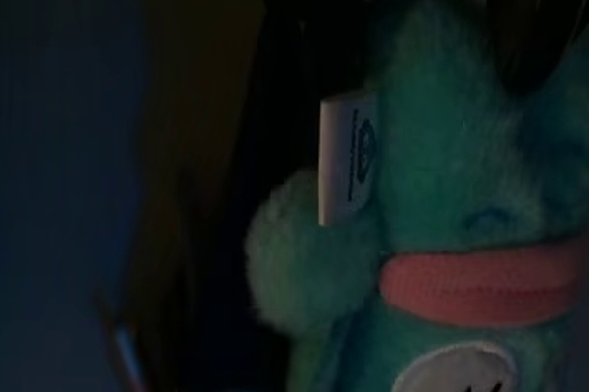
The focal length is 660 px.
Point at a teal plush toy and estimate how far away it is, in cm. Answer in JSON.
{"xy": [420, 308], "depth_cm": 10.1}
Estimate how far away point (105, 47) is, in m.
0.151
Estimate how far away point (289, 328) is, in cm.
10.0
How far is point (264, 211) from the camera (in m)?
0.096
